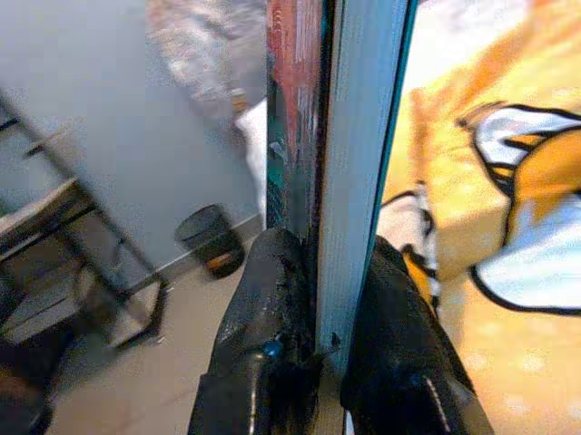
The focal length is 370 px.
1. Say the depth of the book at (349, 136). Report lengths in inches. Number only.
2.2
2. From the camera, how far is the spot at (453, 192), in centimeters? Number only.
27.9
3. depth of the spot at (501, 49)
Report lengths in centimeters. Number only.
38.5
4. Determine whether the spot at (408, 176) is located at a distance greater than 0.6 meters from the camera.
No.
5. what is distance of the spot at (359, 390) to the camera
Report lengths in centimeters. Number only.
6.3
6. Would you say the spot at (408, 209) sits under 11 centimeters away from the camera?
No.
